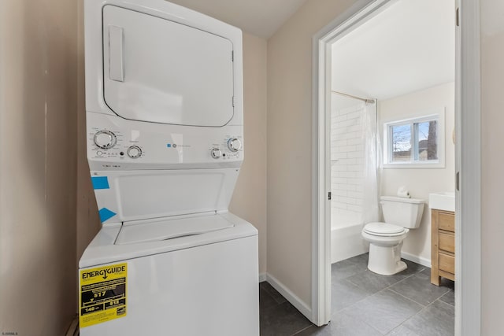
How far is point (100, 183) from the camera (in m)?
0.879
